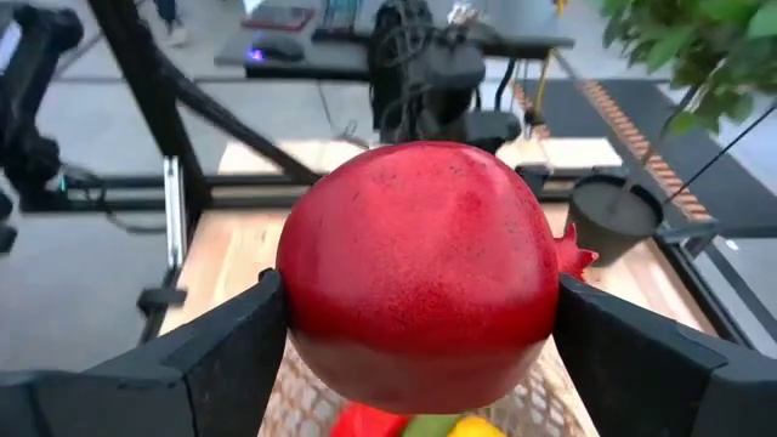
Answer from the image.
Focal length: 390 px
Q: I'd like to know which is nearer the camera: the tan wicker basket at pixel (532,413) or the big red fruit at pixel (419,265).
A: The big red fruit.
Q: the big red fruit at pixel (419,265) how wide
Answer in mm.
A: Roughly 67 mm.
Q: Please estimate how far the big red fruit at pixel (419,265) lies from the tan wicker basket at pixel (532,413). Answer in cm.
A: approx 39.7 cm
